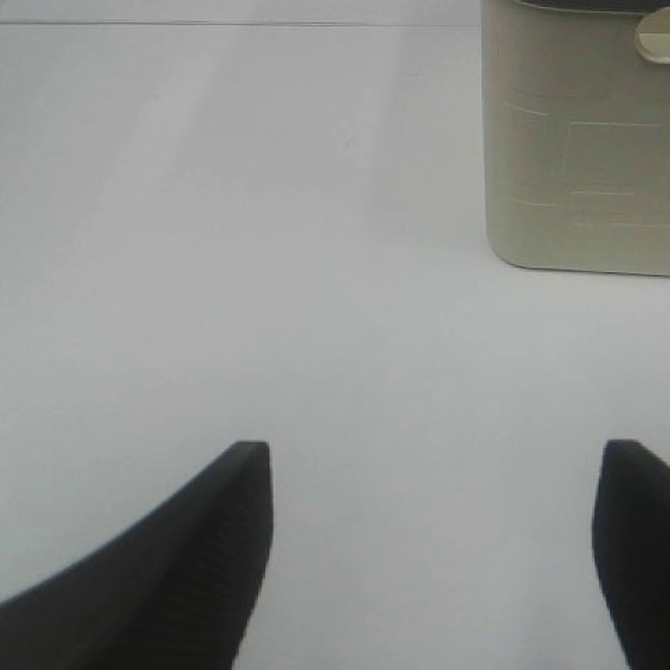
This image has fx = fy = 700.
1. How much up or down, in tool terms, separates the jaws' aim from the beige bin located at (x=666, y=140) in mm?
24 up
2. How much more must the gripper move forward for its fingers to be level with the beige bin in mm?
276
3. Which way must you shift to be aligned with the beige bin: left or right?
right
